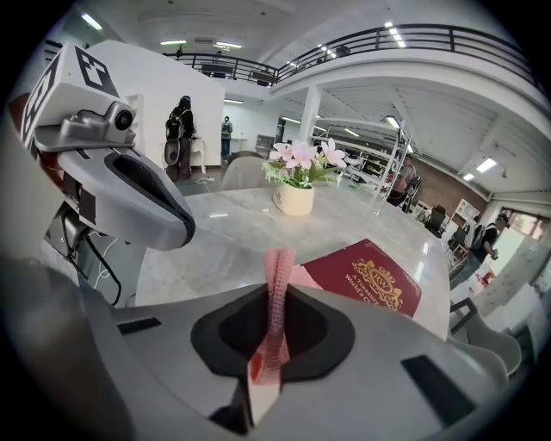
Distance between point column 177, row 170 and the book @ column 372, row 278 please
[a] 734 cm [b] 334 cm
b
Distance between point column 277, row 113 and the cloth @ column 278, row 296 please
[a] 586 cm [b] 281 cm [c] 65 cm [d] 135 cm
a
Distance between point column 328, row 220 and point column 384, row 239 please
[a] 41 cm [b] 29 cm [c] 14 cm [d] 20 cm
d
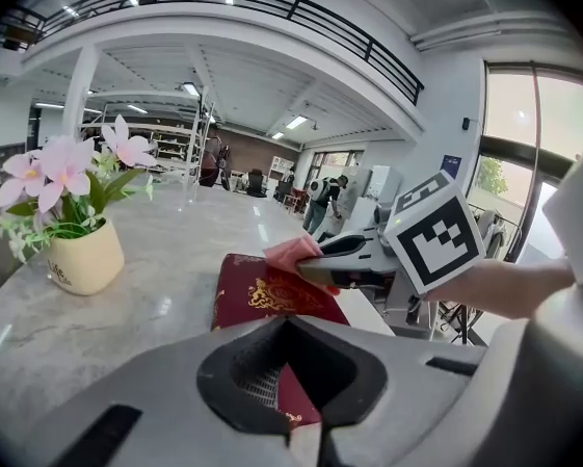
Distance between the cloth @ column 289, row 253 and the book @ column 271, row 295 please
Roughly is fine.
6 cm.
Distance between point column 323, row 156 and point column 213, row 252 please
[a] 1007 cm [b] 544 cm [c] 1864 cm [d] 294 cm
b
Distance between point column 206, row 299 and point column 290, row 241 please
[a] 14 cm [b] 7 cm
a
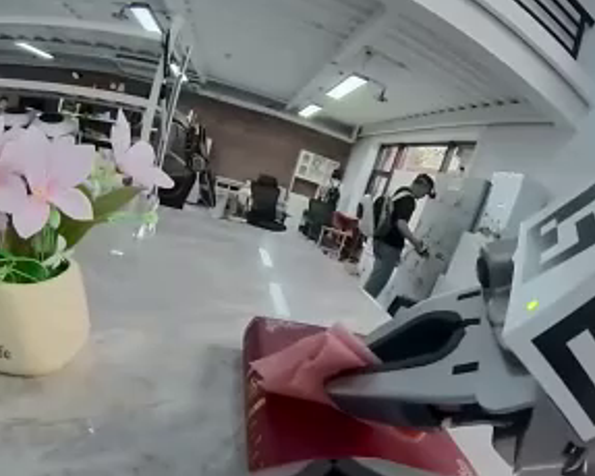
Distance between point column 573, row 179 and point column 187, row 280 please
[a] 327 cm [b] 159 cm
a
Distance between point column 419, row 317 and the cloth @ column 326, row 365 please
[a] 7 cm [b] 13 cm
a
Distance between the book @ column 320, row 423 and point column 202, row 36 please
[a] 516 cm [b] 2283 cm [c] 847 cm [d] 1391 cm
a
